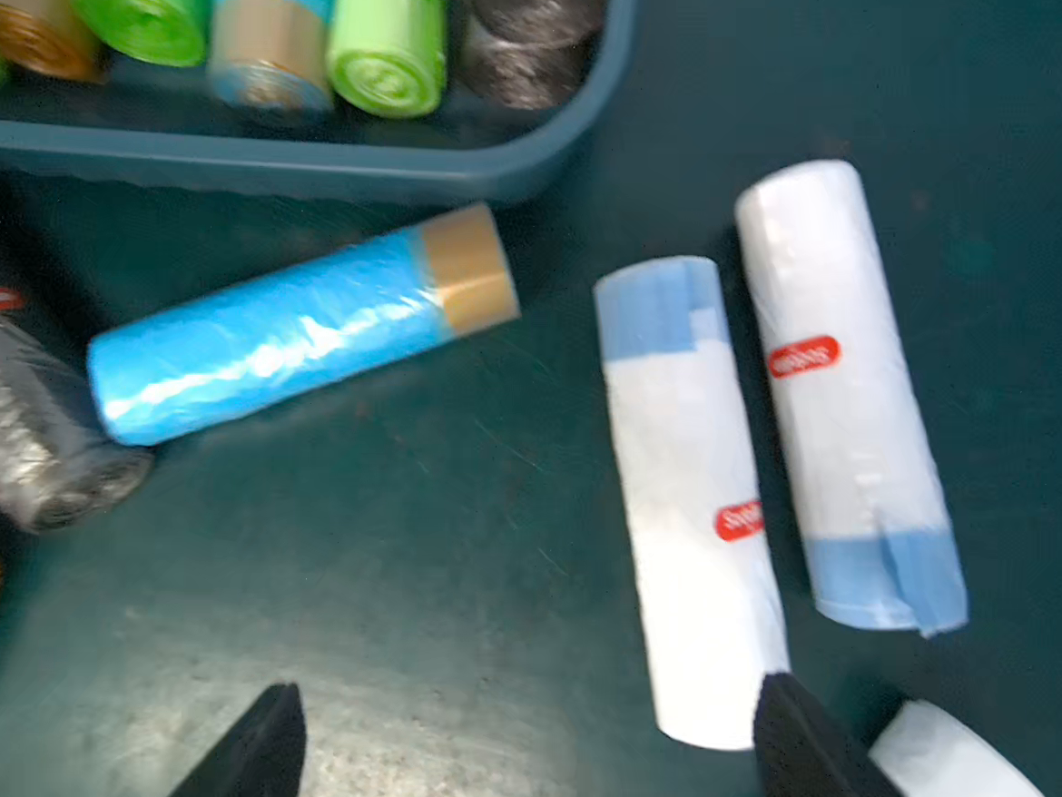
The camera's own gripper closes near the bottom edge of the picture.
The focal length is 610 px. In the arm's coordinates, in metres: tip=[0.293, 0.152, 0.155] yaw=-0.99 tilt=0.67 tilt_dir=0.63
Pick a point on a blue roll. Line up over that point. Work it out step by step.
Blue roll: pixel (319, 322)
Going straight down, the gripper lands at: (527, 608)
Gap right in the image: about -0.074 m
Gap up in the image: about 0.095 m
Image right, in the arm's axes = (cos(yaw), sin(yaw)) = (cos(-0.99), sin(-0.99)) = (0.549, -0.836)
Image up, in the arm's axes = (-sin(yaw), cos(yaw)) = (0.836, 0.549)
Move = gap right * image right + gap up * image up = -0.074 * (0.549, -0.836) + 0.095 * (0.836, 0.549) = (0.039, 0.114) m
Goal = tip + move = (0.293, 0.152) + (0.039, 0.114) = (0.332, 0.266) m
Distance to move = sqrt(0.039^2 + 0.114^2) = 0.120 m
Lined up before moving (within 0.02 m)? 0.120 >= 0.02, so no
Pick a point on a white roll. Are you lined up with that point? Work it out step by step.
White roll: pixel (870, 500)
Going straight down, the gripper lands at: (527, 608)
Gap right in the image: about 0.111 m
Gap up in the image: about 0.037 m
Image right, in the arm's axes = (cos(yaw), sin(yaw)) = (cos(-0.99), sin(-0.99)) = (0.549, -0.836)
Image up, in the arm's axes = (-sin(yaw), cos(yaw)) = (0.836, 0.549)
Move = gap right * image right + gap up * image up = 0.111 * (0.549, -0.836) + 0.037 * (0.836, 0.549) = (0.092, -0.072) m
Goal = tip + move = (0.293, 0.152) + (0.092, -0.072) = (0.385, 0.080) m
Distance to move = sqrt(0.092^2 + (-0.072)^2) = 0.117 m
Lined up (within 0.02 m)? 0.117 >= 0.02, so no
